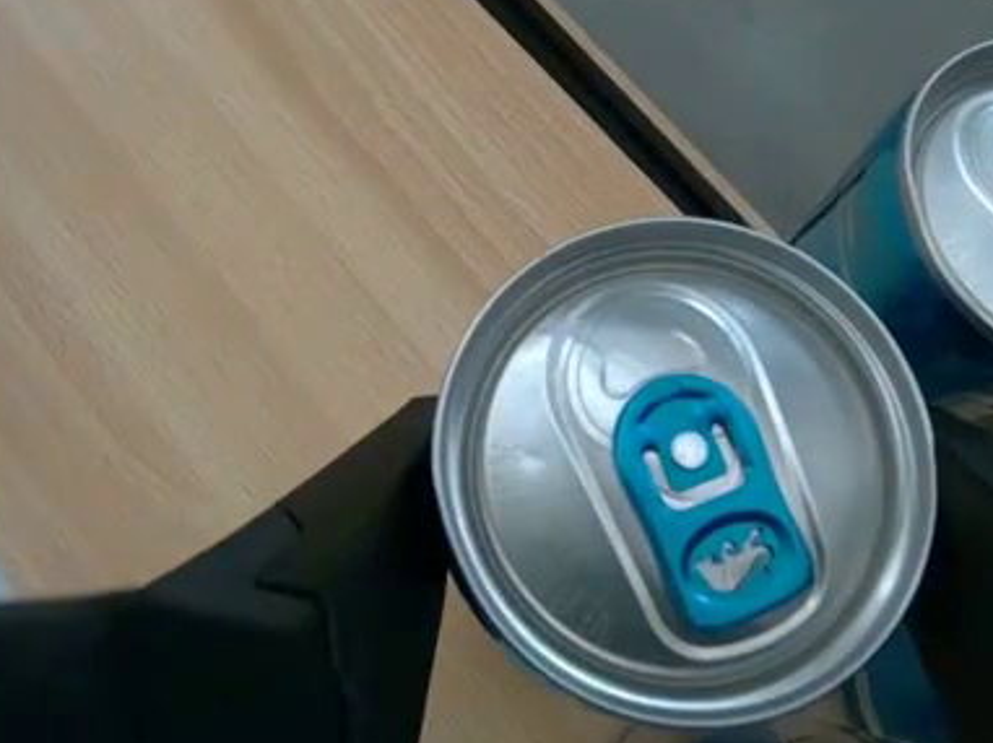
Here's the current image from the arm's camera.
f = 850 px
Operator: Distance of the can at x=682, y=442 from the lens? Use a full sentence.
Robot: The can at x=682, y=442 sits 8.9 cm from the camera.
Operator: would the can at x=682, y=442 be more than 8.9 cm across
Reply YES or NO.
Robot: NO
